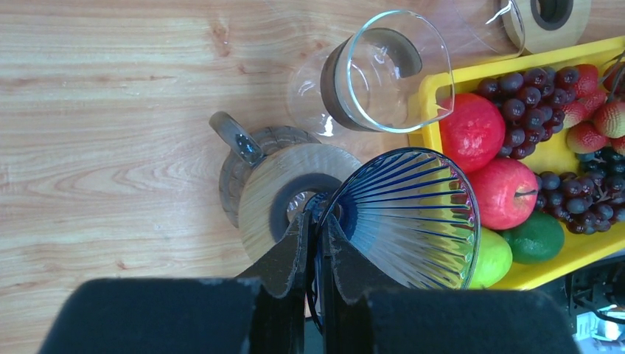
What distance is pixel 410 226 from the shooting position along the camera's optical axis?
173 mm

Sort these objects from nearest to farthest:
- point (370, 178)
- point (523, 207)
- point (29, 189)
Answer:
point (370, 178) < point (29, 189) < point (523, 207)

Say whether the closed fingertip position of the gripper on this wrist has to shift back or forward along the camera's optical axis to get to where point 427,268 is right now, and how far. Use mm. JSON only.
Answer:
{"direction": "forward", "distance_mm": 19}

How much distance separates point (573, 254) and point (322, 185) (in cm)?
35.0

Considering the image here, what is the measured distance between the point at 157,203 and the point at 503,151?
1.110 ft

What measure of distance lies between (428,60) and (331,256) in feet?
0.601

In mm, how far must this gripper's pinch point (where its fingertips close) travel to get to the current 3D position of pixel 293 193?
61

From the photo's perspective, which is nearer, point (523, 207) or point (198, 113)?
point (198, 113)

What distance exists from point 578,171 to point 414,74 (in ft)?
1.132

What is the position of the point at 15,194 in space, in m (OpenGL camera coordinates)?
(-0.244, -0.012, -0.254)

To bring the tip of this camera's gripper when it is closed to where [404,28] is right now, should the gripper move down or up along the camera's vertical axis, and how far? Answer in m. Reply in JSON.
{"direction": "up", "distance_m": 0.116}

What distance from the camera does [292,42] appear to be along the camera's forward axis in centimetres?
30.1

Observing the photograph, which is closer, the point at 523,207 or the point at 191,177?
the point at 191,177

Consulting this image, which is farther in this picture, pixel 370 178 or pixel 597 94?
pixel 597 94

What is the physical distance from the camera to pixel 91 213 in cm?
27.2

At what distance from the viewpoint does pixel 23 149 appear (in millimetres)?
252

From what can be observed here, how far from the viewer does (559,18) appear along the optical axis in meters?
0.359

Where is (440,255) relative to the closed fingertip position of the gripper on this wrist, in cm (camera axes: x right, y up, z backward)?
(6.5, -2.2, -1.7)

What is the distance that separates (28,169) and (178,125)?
0.120 metres

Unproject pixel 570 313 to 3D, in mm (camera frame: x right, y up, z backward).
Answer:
(358, -191, -448)

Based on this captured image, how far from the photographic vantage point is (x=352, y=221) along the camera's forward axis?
0.595 ft

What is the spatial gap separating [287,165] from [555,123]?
12.54 inches

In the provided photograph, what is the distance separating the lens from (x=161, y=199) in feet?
0.940

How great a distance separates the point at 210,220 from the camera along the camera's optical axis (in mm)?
301

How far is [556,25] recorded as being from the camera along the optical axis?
356 mm

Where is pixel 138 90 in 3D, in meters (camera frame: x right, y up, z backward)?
(-0.153, 0.076, -0.270)

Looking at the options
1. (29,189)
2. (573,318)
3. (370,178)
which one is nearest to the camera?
(370,178)
